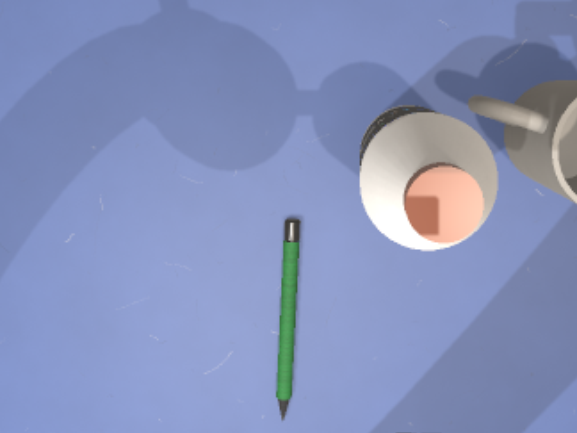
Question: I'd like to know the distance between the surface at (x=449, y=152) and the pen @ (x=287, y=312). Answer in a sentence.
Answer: A string stretched from the surface at (x=449, y=152) to the pen @ (x=287, y=312) would measure 8.3 in.

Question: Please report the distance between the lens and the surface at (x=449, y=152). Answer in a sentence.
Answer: The estimated depth of the surface at (x=449, y=152) from the camera is 10.7 in.

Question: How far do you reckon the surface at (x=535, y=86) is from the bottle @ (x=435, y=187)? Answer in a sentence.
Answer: The Euclidean distance from the surface at (x=535, y=86) to the bottle @ (x=435, y=187) measures 8.2 in.

